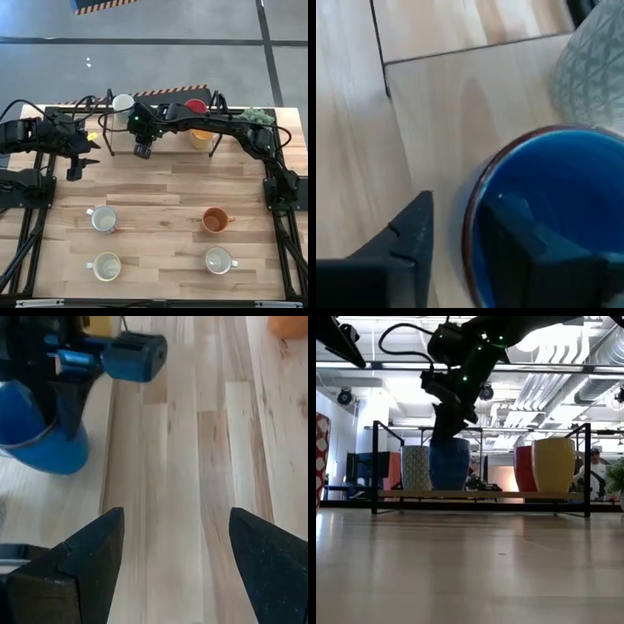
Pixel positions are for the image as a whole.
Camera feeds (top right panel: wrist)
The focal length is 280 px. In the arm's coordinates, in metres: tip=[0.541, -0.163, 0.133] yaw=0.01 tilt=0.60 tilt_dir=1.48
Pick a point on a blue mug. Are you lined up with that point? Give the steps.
Blue mug: pixel (572, 213)
Spot straight below the gripper: (432, 212)
Gap right in the picture ≈ 0.060 m
Gap up in the picture ≈ -0.005 m
Picture right, in the arm's axes = (cos(yaw), sin(yaw)) = (cos(0.01), sin(0.01)) = (1.000, 0.010)
Picture up, in the arm's axes = (-sin(yaw), cos(yaw)) = (-0.010, 1.000)
Move = gap right × picture right + gap up × picture up = 0.060 × (1.000, 0.010) + (-0.005) × (-0.010, 1.000) = (0.060, -0.004) m
New position = tip + move = (0.541, -0.163) + (0.060, -0.004) = (0.601, -0.167) m
Length of the move = √(0.060² + (-0.004)²) = 0.060 m
Lined up (within 0.02 m)? 0.060 ≥ 0.02, so no
